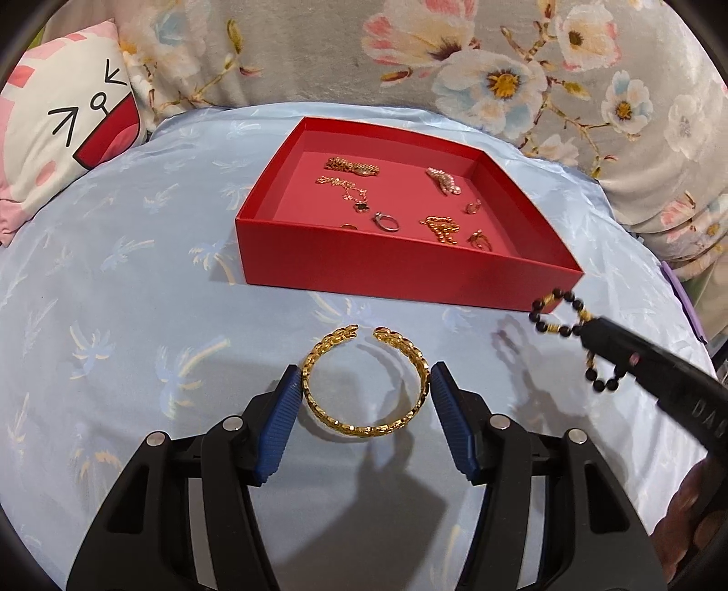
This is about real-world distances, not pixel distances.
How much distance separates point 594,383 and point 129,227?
363 mm

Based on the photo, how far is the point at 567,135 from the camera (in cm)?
40.9

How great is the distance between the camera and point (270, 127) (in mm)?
332

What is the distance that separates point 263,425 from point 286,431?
0.018 meters

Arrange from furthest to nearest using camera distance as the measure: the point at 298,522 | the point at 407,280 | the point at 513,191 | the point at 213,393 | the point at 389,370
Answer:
the point at 513,191, the point at 407,280, the point at 389,370, the point at 213,393, the point at 298,522

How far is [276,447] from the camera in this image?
79mm

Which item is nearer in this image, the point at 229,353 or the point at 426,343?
the point at 229,353

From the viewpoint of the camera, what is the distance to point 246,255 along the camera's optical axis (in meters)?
0.148

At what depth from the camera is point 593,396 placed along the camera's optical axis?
15.0 cm

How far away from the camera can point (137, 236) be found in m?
0.176

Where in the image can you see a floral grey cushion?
(500, 68)

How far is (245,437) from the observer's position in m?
0.070

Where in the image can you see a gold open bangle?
(365,384)

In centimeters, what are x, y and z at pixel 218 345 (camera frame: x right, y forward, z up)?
(-7.9, 13.5, -2.7)

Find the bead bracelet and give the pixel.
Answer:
(562, 318)

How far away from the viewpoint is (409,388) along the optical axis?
0.140m

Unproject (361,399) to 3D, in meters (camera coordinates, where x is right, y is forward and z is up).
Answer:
(-0.001, 0.132, -0.052)

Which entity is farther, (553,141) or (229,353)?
(553,141)

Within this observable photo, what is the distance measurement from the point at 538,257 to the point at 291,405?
0.236m

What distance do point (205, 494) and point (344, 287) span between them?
0.138 m

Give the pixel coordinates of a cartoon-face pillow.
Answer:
(59, 136)
